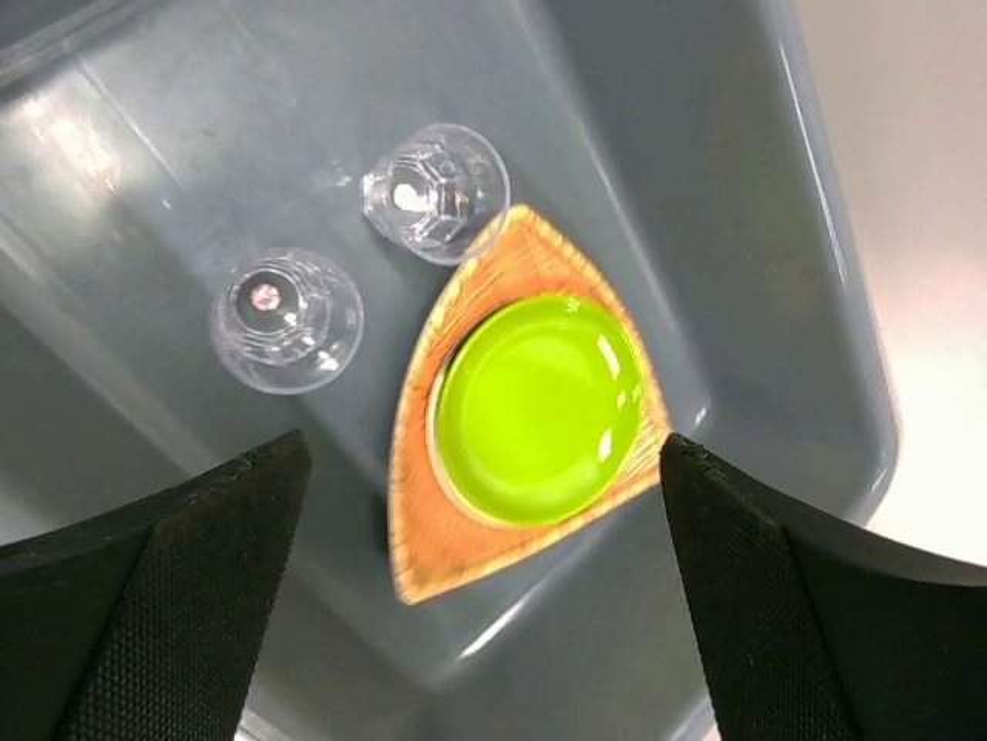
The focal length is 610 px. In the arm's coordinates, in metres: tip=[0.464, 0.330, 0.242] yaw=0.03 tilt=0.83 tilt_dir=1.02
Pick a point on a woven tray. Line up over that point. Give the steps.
Woven tray: at (449, 558)
Going straight down, the gripper lands at: (301, 331)
Error right in the image ≈ 0.065 m
Error up in the image ≈ -0.132 m
Image right, in the arm's axes = (cos(yaw), sin(yaw)) = (cos(0.03), sin(0.03)) = (1.000, 0.030)
Image up, in the arm's axes = (-sin(yaw), cos(yaw)) = (-0.030, 1.000)
Move = error right * image right + error up * image up = 0.065 * (1.000, 0.030) + (-0.132) * (-0.030, 1.000) = (0.069, -0.130) m
Target = tip + move = (0.464, 0.330) + (0.069, -0.130) = (0.533, 0.200) m
Distance to move = sqrt(0.069^2 + (-0.130)^2) = 0.147 m
Lined up to begin with (within 0.02 m)? 0.147 >= 0.02, so no
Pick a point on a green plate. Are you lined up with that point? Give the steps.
Green plate: at (538, 408)
Going straight down, the gripper lands at: (301, 331)
Error right in the image ≈ 0.141 m
Error up in the image ≈ -0.058 m
Image right, in the arm's axes = (cos(yaw), sin(yaw)) = (cos(0.03), sin(0.03)) = (1.000, 0.030)
Image up, in the arm's axes = (-sin(yaw), cos(yaw)) = (-0.030, 1.000)
Move = error right * image right + error up * image up = 0.141 * (1.000, 0.030) + (-0.058) * (-0.030, 1.000) = (0.143, -0.054) m
Target = tip + move = (0.464, 0.330) + (0.143, -0.054) = (0.607, 0.276) m
Distance to move = sqrt(0.143^2 + (-0.054)^2) = 0.153 m
Lined up (within 0.02 m)? 0.153 >= 0.02, so no
